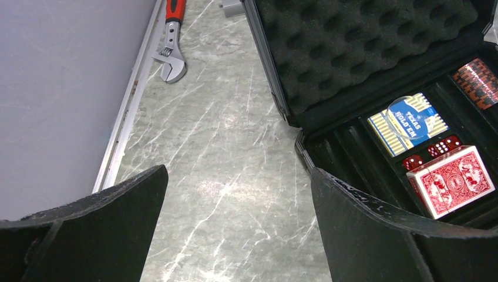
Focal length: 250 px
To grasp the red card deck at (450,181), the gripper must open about nine centimetres.
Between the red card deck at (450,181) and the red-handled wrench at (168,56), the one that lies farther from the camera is the red-handled wrench.
